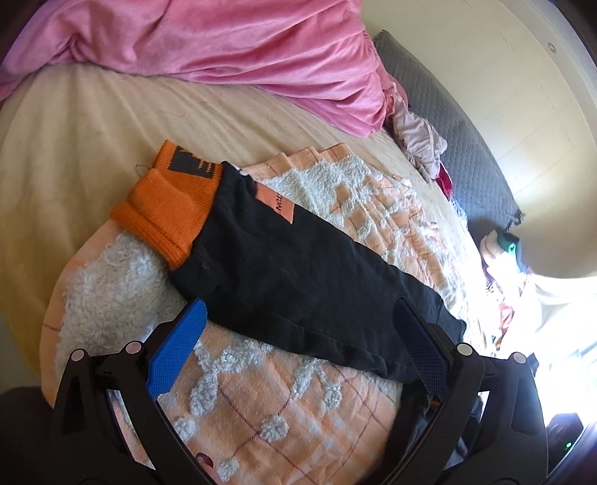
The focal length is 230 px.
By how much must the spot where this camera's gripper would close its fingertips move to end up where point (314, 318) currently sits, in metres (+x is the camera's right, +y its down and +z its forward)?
(0.012, 0.022, 0.027)

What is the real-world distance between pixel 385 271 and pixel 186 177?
227mm

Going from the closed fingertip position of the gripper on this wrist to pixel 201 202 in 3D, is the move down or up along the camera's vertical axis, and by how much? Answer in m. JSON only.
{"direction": "up", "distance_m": 0.059}

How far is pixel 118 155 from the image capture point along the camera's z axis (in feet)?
0.420

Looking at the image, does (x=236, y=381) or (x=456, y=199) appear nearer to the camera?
(x=236, y=381)

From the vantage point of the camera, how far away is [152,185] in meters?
0.115

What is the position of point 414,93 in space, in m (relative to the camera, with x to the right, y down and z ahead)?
(1.020, -1.266, 1.530)

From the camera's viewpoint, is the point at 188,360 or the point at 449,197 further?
the point at 449,197

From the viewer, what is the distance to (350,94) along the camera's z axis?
0.408 m

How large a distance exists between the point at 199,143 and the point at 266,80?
18.3cm

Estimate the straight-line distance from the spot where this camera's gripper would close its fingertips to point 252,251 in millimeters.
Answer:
46

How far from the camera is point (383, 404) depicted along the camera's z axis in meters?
0.165

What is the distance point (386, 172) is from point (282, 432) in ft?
1.885

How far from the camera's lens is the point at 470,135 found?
4.744 feet

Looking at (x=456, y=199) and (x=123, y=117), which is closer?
(x=123, y=117)

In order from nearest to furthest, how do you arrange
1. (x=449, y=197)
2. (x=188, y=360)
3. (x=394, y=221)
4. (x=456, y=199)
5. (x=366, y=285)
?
(x=188, y=360)
(x=366, y=285)
(x=394, y=221)
(x=449, y=197)
(x=456, y=199)

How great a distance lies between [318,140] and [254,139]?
0.146 m

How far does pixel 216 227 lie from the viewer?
14.4cm

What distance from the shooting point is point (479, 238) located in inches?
65.25

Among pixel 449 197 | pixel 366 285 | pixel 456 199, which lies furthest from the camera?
pixel 456 199

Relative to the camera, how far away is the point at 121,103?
14.6cm

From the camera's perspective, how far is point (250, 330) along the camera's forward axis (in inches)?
5.07

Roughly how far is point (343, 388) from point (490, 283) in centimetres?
183.6

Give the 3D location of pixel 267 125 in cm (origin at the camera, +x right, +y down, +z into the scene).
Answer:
(-4.1, -15.1, 28.2)

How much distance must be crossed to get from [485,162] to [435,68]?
3.295ft

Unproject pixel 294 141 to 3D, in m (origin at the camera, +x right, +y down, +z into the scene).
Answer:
(-0.004, -0.134, 0.303)

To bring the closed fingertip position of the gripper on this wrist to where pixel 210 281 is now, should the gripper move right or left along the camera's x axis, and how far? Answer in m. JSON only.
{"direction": "left", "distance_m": 0.050}
